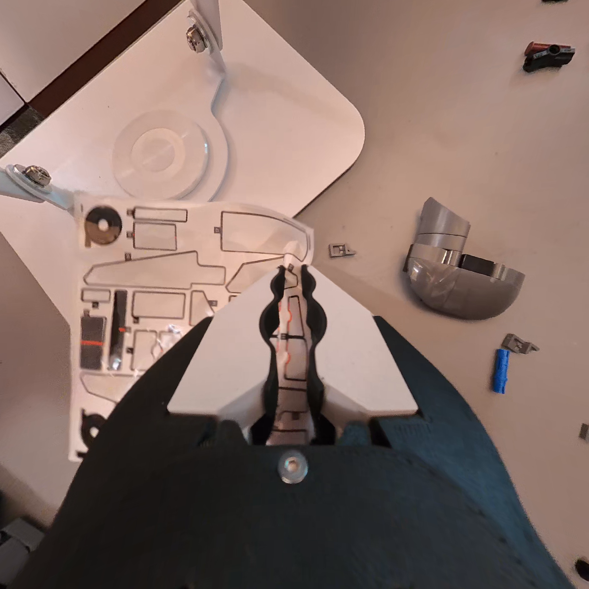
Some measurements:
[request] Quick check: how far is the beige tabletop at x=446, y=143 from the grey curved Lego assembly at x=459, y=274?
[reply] That's roughly 8.8 centimeters.
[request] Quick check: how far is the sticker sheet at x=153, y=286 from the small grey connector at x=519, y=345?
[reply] That's roughly 21.6 centimeters.
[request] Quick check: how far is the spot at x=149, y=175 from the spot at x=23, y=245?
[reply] That's roughly 9.9 centimeters.
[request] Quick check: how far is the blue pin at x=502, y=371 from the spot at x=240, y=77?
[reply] That's roughly 24.2 centimeters.
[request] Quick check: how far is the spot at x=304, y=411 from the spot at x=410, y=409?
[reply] That's roughly 9.1 centimeters.
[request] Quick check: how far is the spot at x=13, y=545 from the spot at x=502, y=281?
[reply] That's roughly 30.0 centimeters.
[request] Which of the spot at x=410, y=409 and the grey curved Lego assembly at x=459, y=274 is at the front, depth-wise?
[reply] The spot at x=410, y=409 is nearer.
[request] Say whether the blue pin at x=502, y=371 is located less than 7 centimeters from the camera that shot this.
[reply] No
